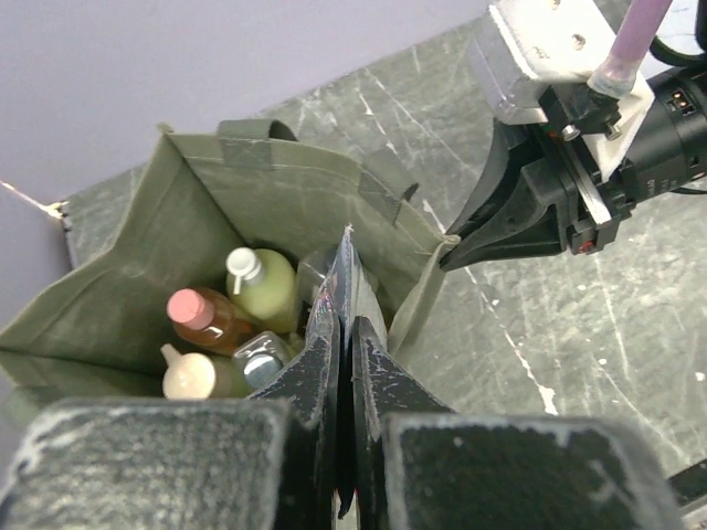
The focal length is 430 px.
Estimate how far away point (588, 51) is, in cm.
14.5
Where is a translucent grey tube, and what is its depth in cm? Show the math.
Pixel: (612, 80)
Edge pixels: (616, 36), (646, 52)
Span in pixels = sqrt((646 - 616)**2 + (52 - 36)**2) = 34 px
Real span ~ 1.2 cm
Distance = focal length * real span / span in pixels = 430 * 1.2 / 34 = 15.2 cm
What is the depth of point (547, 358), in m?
0.53
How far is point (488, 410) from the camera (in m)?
0.51
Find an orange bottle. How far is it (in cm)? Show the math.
Pixel: (202, 314)
Edge pixels: (198, 344), (222, 295)
Span in pixels = sqrt((222 - 198)**2 + (344 - 295)**2) = 55 px
Real span ~ 5.2 cm
Distance = focal length * real span / span in pixels = 430 * 5.2 / 55 = 40.7 cm
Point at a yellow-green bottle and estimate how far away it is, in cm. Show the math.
Pixel: (261, 284)
Edge pixels: (261, 248), (261, 322)
Span in pixels = 322 - 248 = 74 px
Real span ~ 8.2 cm
Distance = focal length * real span / span in pixels = 430 * 8.2 / 74 = 47.6 cm
